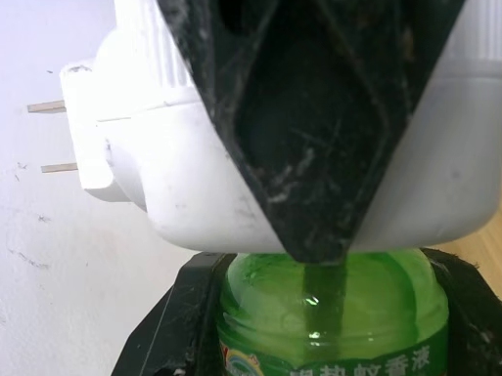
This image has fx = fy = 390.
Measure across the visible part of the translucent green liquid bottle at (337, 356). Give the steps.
Physical span ≈ 3.7 cm
Edges: (224, 360), (445, 354)
Apparent span = √((445 − 224)² + (360 − 354)²) = 221 px
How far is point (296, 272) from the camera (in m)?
0.064
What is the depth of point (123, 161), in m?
0.060
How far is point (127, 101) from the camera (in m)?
0.055
